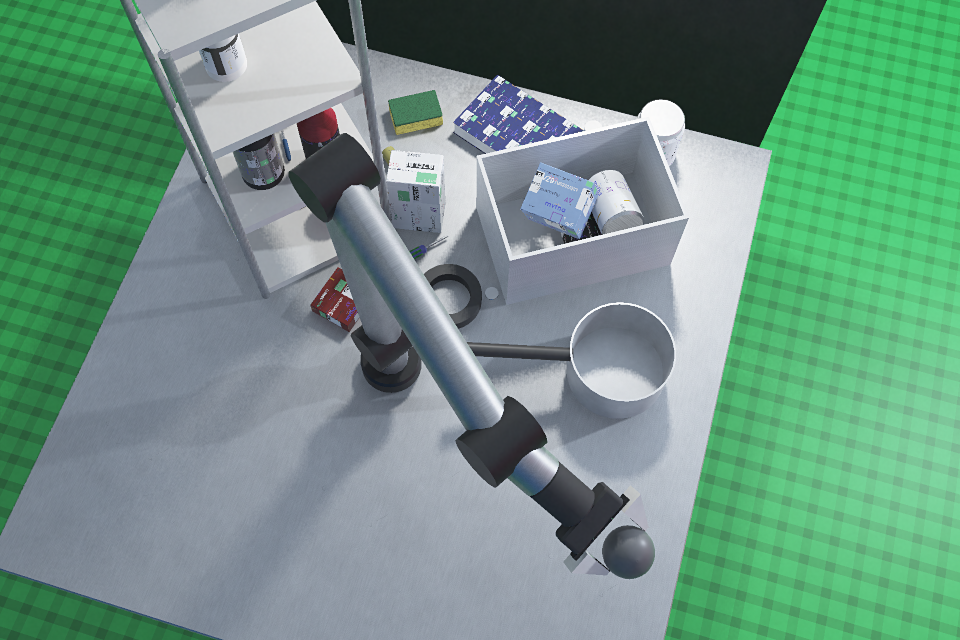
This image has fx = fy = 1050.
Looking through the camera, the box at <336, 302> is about 179 cm away.
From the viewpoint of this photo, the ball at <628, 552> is 130 cm away.
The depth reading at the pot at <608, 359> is 177 cm.
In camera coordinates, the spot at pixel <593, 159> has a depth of 184 cm.
